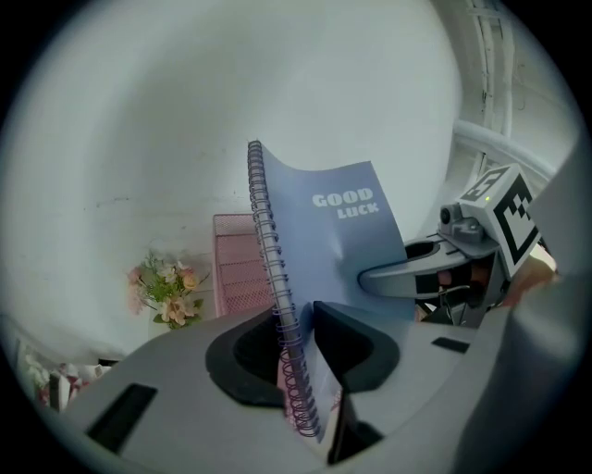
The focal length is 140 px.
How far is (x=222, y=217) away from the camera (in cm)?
28.5

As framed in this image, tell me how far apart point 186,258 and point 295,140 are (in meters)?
0.393

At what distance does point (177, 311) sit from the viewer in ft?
0.676

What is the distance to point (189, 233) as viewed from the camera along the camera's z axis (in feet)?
0.907

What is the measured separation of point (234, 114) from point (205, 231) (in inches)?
10.14

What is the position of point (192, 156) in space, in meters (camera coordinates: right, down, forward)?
(-0.197, -0.148, 0.209)

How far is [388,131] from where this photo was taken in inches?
14.78

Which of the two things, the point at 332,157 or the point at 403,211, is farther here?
the point at 403,211

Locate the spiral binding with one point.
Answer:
(273, 269)

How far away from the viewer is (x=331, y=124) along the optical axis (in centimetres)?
29.3

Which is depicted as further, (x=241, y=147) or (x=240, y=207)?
(x=240, y=207)

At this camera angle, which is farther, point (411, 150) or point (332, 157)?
point (411, 150)

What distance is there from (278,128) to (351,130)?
21.7 cm

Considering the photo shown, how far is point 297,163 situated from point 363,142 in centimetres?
23.9

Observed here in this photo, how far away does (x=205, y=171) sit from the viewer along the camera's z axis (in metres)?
0.236

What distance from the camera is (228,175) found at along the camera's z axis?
262 millimetres

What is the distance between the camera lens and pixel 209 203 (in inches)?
10.64

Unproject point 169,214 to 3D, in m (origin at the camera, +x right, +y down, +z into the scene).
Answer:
(-0.271, -0.044, 0.237)
